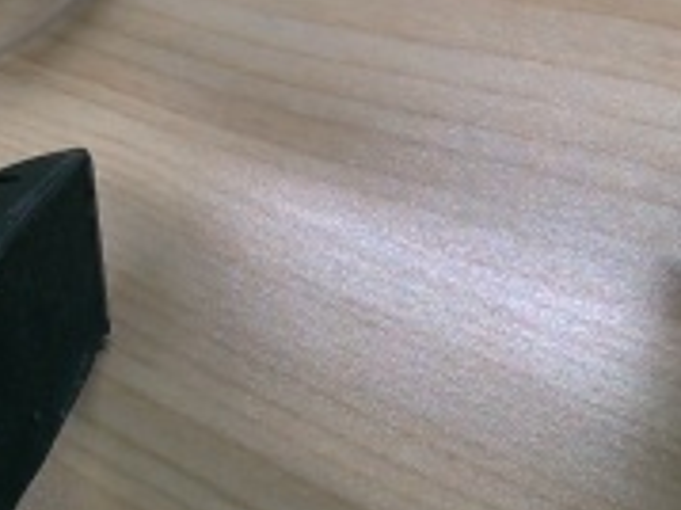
**Question:** Next: depth of the spot at (116, 62) minus depth of the spot at (5, 234).
A: 1.9 in
B: 1.2 in
**Answer:** A

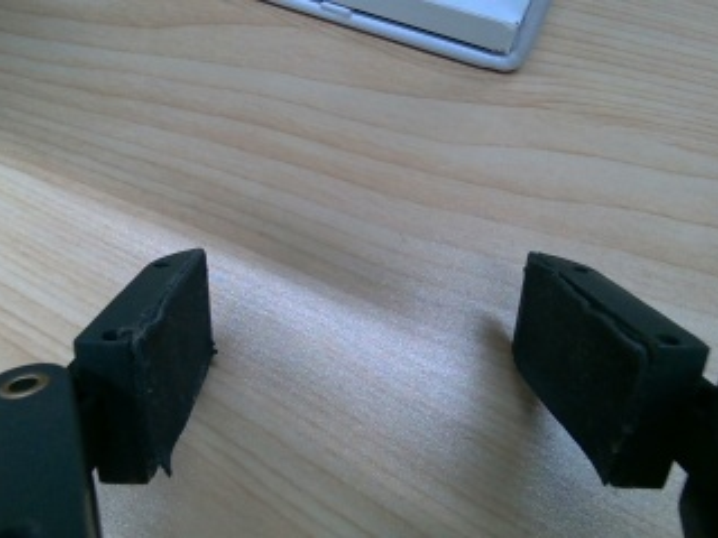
**Question:** Next: depth of the spot at (88, 52) minus depth of the spot at (689, 339).
A: 3.2 in
B: 2.2 in
**Answer:** A

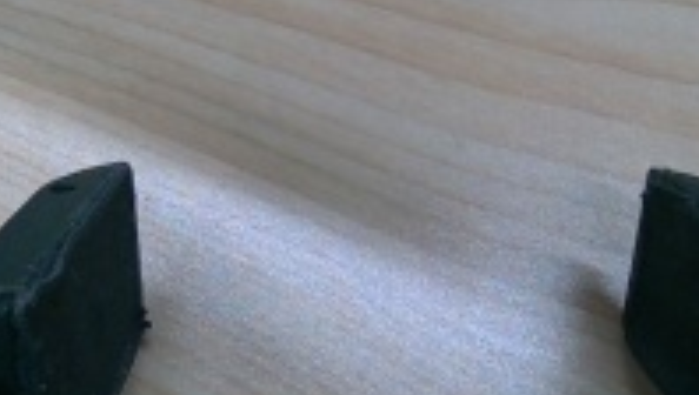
**Question:** Next: depth of the spot at (383, 72) minus depth of the spot at (12, 379).
A: 2.5 in
B: 1.4 in
**Answer:** A

